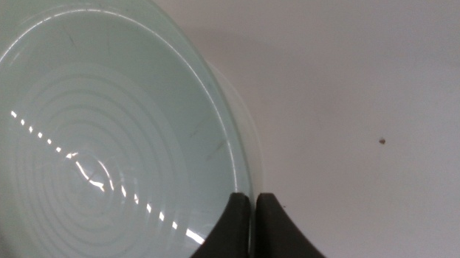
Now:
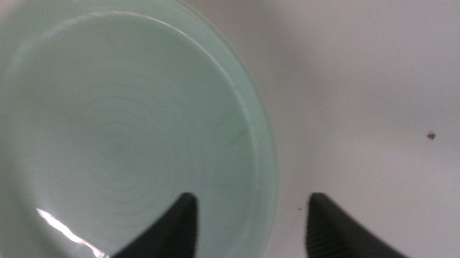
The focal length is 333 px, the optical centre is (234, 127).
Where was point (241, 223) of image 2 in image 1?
hidden
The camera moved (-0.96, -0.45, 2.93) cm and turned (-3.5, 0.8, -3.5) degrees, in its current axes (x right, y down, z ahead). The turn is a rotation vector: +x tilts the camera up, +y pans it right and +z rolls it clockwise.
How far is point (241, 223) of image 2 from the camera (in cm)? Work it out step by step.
Match in image 1: hidden, so can't triangulate
Depth by eye ≈ 18.6 cm
